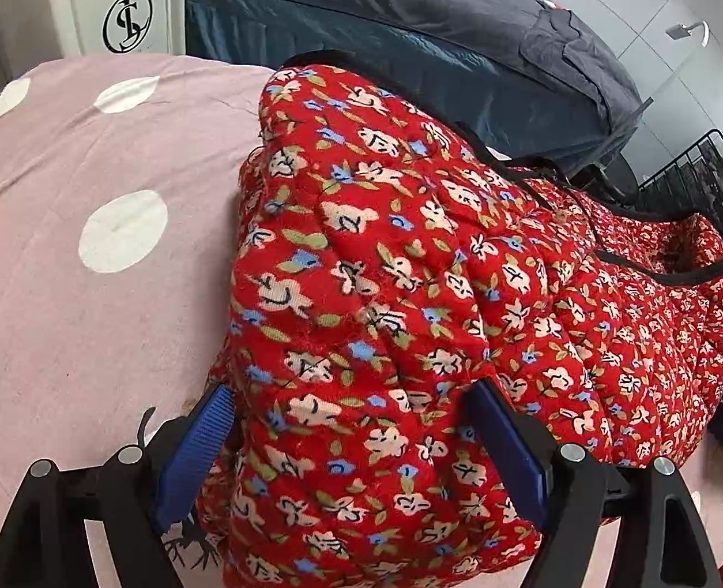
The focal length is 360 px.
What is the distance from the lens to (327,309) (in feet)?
0.310

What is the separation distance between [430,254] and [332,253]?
0.031m

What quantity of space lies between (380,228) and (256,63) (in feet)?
3.744

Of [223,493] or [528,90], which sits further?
[528,90]

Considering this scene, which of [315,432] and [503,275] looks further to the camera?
[503,275]

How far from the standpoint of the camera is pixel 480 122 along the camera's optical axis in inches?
34.20

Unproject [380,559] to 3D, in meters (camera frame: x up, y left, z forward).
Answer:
(-0.085, -0.007, 0.090)

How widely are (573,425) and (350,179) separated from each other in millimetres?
127

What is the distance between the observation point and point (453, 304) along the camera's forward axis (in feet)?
0.355

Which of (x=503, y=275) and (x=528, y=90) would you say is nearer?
(x=503, y=275)

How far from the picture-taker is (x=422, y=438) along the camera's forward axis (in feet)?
0.331

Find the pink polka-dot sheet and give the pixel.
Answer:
(65,220)

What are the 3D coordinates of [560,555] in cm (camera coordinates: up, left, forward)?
(-4.6, -3.5, 4.2)

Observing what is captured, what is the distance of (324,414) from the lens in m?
0.091

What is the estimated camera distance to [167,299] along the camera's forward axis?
18.6cm

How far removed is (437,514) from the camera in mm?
96

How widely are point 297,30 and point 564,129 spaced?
0.803 meters

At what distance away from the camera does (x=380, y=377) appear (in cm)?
9.9
